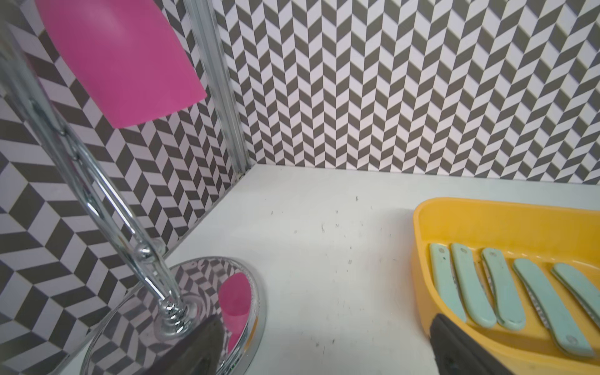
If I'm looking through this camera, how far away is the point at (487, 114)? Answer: 0.394 m from the camera.
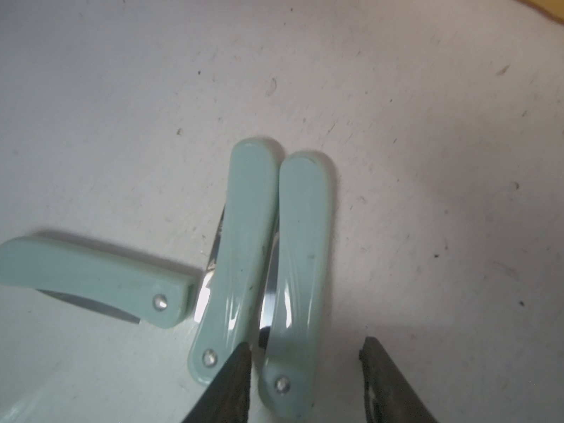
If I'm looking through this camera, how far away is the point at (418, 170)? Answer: 0.103 m from the camera.
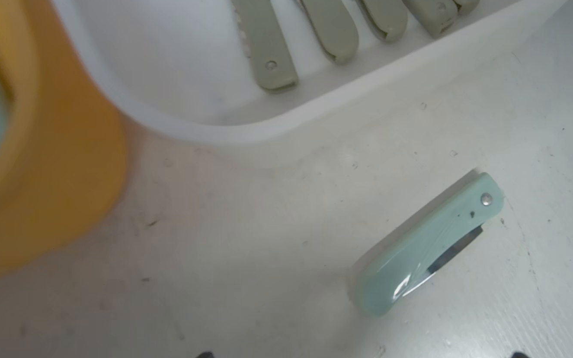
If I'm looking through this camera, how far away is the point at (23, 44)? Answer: 0.108 m from the camera.
